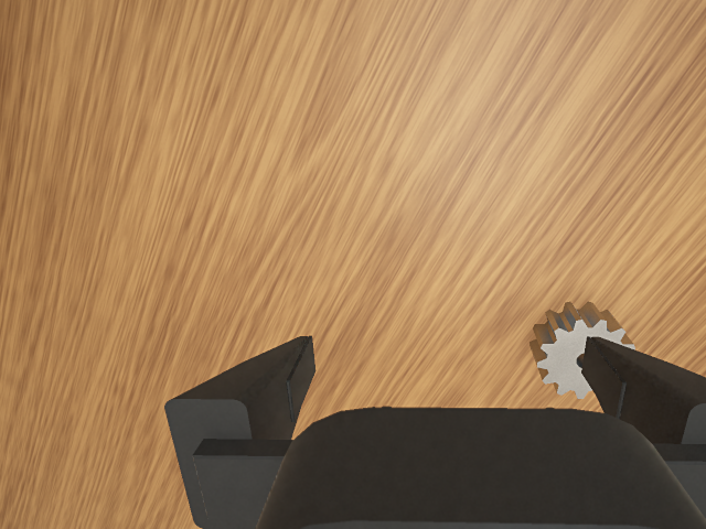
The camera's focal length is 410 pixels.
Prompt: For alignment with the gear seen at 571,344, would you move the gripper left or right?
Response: Right

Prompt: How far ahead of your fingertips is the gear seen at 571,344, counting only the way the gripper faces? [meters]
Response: 0.07 m

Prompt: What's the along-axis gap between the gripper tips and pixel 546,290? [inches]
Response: 3 in

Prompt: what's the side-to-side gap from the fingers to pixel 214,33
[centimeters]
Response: Left: 11 cm

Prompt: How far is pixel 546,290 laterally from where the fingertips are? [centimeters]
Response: Right: 6 cm

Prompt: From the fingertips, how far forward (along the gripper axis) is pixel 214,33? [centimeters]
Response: 9 cm

